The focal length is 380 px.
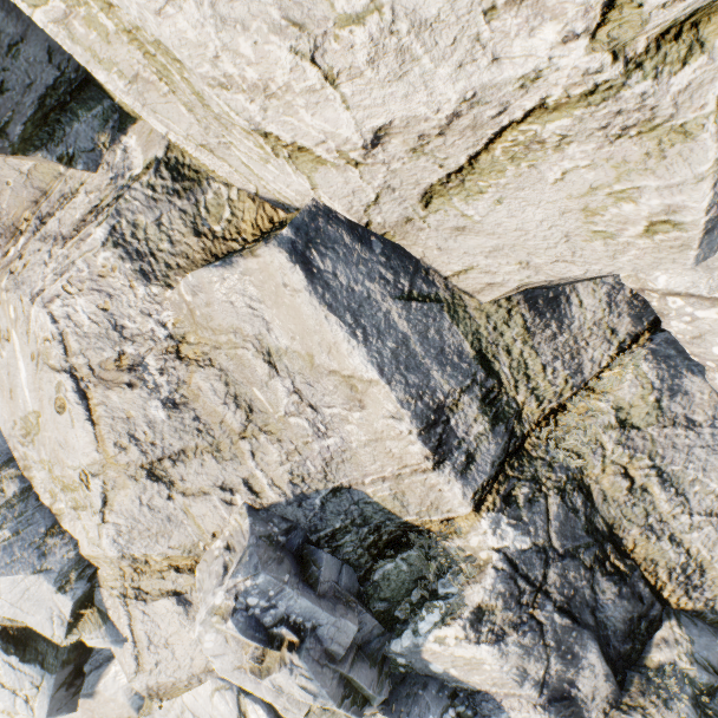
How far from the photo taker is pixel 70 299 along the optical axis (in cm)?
655

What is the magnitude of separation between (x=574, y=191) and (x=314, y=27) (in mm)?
3032

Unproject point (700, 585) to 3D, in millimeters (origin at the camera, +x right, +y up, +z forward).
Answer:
(6516, -4307, 7186)

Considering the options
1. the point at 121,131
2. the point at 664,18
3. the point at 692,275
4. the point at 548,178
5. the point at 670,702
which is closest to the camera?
the point at 664,18

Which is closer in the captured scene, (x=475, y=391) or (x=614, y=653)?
(x=475, y=391)

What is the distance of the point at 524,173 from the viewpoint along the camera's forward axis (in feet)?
13.4

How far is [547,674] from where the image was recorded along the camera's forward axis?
6.77 meters

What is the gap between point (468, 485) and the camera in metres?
6.21

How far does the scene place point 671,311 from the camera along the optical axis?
5.87 metres

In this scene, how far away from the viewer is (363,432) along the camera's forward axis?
241 inches

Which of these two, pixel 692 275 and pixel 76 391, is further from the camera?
pixel 76 391

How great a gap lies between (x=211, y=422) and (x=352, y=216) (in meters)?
4.30

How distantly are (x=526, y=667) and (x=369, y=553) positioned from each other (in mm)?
3331

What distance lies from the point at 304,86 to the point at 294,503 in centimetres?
630

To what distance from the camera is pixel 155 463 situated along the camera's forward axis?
23.3ft

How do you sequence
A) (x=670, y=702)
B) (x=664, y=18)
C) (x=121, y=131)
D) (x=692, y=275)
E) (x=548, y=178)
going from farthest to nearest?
(x=670, y=702)
(x=121, y=131)
(x=692, y=275)
(x=548, y=178)
(x=664, y=18)

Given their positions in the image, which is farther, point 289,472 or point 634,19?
point 289,472

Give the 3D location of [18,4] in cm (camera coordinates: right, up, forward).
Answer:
(-421, 439, 466)

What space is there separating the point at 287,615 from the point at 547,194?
7.05m

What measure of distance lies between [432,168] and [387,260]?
152 centimetres

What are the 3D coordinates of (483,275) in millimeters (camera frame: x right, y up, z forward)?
(1832, 1228, 5530)

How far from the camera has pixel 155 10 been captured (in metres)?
3.42

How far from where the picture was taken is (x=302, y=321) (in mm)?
5643
